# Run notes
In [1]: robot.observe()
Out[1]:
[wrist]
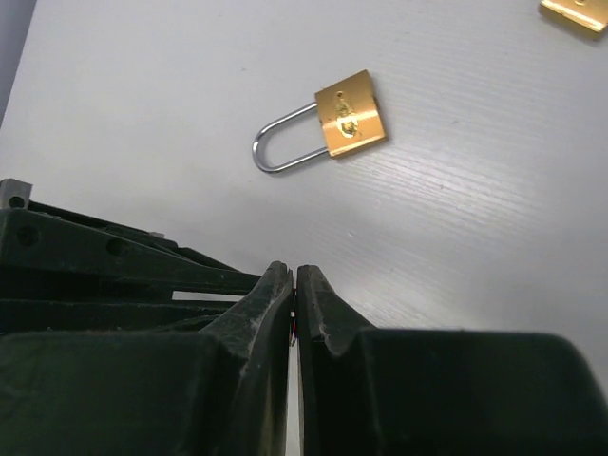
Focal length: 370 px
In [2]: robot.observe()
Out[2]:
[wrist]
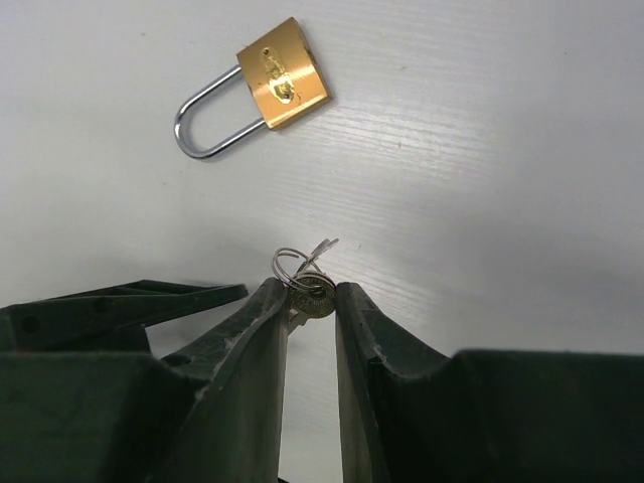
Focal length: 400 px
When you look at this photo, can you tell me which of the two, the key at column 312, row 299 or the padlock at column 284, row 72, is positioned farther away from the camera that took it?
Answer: I think the padlock.
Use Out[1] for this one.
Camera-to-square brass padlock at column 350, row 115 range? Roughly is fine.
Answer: Depth: 11 in.
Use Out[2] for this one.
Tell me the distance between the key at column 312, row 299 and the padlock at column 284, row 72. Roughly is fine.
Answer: Somewhere around 6 in.
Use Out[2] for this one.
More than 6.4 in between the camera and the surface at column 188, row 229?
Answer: yes
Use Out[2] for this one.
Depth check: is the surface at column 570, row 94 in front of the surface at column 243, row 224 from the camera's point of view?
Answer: yes
